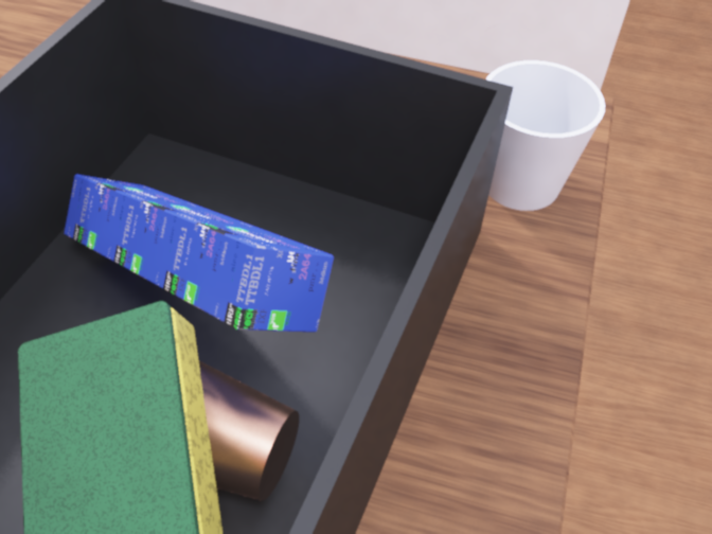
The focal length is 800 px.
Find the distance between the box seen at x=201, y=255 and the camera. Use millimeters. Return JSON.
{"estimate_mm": 372}
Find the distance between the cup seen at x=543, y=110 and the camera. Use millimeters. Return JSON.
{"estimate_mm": 558}
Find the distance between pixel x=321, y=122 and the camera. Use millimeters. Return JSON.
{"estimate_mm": 513}
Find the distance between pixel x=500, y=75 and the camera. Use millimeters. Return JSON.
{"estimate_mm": 533}
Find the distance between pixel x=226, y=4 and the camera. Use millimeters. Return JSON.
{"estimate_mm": 963}
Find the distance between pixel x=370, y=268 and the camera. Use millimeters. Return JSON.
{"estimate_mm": 511}
